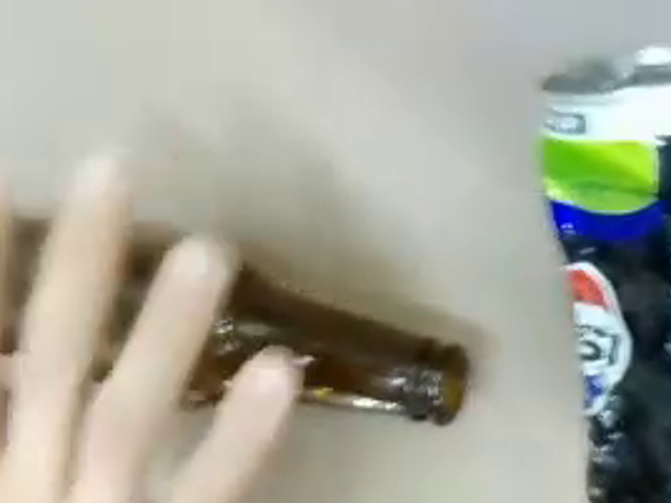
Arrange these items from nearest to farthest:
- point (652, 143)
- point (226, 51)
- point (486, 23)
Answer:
point (652, 143)
point (486, 23)
point (226, 51)

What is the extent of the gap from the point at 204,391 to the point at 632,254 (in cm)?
15.2

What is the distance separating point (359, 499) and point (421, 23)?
18.1cm

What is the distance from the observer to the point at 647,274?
199mm

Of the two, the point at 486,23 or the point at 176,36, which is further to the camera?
the point at 176,36

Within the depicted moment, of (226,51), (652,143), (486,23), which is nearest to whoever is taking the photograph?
(652,143)

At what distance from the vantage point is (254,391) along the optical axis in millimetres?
237

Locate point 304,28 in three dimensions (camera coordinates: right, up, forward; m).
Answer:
(-0.011, 0.069, 0.275)

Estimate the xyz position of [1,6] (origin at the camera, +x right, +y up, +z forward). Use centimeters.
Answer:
(-13.3, 9.6, 33.4)

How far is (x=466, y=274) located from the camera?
280 mm

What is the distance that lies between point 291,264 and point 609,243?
13.4 centimetres

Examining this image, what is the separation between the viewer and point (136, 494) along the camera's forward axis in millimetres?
233

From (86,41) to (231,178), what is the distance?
3.02 inches

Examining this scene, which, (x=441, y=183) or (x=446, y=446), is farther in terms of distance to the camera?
(x=446, y=446)

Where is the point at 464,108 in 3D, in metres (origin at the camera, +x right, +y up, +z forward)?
(0.037, 0.042, 0.260)

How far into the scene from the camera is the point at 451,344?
269 mm

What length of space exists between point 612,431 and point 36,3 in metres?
0.254

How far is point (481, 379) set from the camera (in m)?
0.292

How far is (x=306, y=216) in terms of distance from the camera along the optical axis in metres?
0.302

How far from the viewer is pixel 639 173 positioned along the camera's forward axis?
18.7 cm

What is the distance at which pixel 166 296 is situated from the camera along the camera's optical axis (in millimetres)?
230

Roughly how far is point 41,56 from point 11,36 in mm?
18

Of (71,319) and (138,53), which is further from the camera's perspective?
(138,53)
